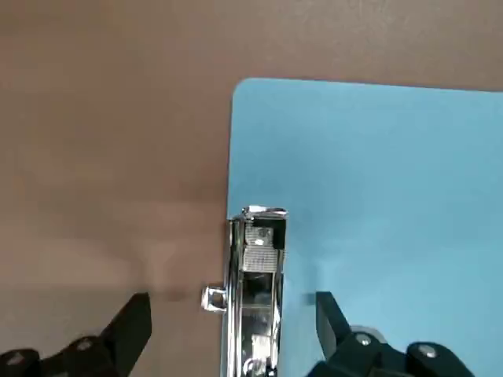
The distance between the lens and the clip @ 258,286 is 147 millimetres.
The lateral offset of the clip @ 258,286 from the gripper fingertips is 11 millimetres to the right.
